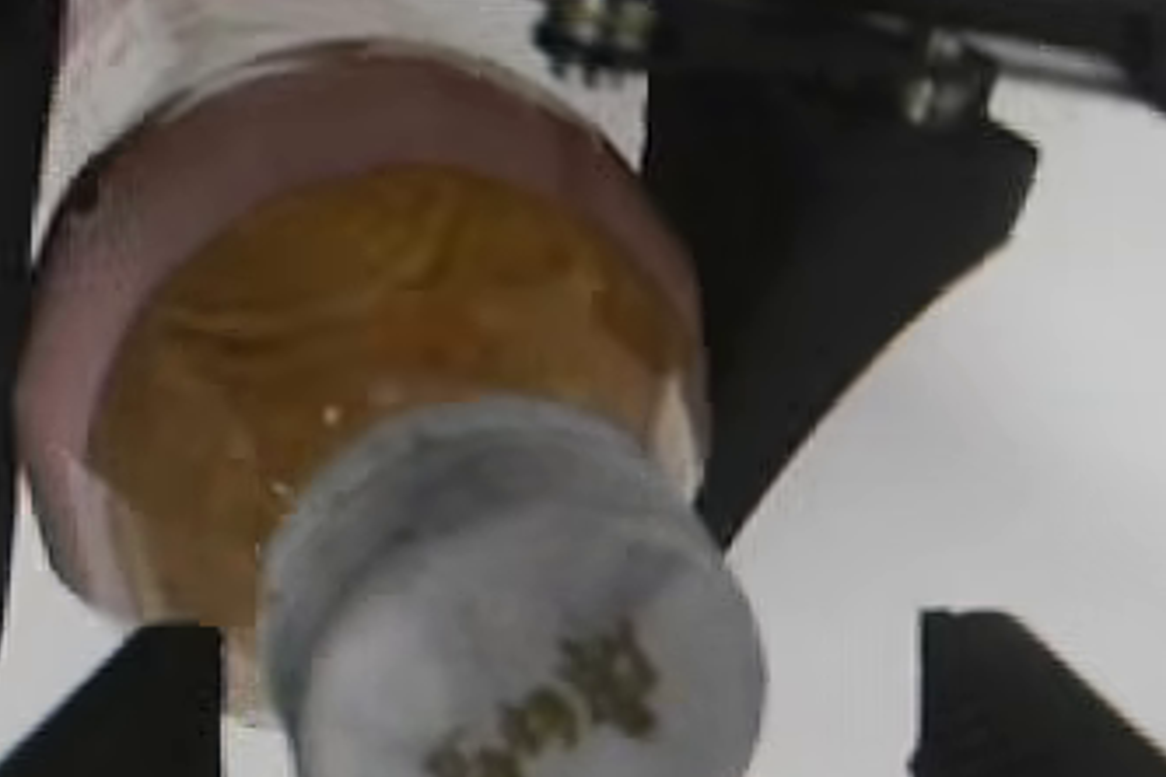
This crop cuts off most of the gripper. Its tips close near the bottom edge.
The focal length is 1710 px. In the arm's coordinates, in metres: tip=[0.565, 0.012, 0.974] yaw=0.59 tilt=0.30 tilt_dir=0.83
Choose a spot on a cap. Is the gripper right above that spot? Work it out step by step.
Cap: at (512, 673)
Where the gripper would land: (235, 158)
Offset right in the image ≈ -0.010 m (as if seen from straight overhead; perspective puts the point's pixel right of the landing spot)
Offset up in the image ≈ 0.020 m (as if seen from straight overhead; perspective puts the point's pixel below the landing spot)
Image right, in the arm's axes = (cos(yaw), sin(yaw)) = (cos(0.59), sin(0.59)) = (0.831, 0.556)
Image up, in the arm's axes = (-sin(yaw), cos(yaw)) = (-0.556, 0.831)
Move = offset right * image right + offset up * image up = -0.010 * (0.831, 0.556) + 0.020 * (-0.556, 0.831) = (-0.019, 0.011) m
Goal = tip + move = (0.565, 0.012) + (-0.019, 0.011) = (0.546, 0.023) m
Distance to move = sqrt((-0.019)^2 + 0.011^2) = 0.022 m
Lined up (within 0.02 m)? 0.022 >= 0.02, so no
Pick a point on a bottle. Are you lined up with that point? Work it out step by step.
Bottle: at (351, 316)
Where the gripper would land: (235, 158)
Offset right in the image ≈ -0.013 m (as if seen from straight overhead; perspective puts the point's pixel right of the landing spot)
Offset up in the image ≈ 0.029 m (as if seen from straight overhead; perspective puts the point's pixel below the landing spot)
Image right, in the arm's axes = (cos(yaw), sin(yaw)) = (cos(0.59), sin(0.59)) = (0.831, 0.556)
Image up, in the arm's axes = (-sin(yaw), cos(yaw)) = (-0.556, 0.831)
Move = offset right * image right + offset up * image up = -0.013 * (0.831, 0.556) + 0.029 * (-0.556, 0.831) = (-0.027, 0.017) m
Goal = tip + move = (0.565, 0.012) + (-0.027, 0.017) = (0.538, 0.029) m
Distance to move = sqrt((-0.027)^2 + 0.017^2) = 0.032 m
Lined up (within 0.02 m)? 0.032 >= 0.02, so no
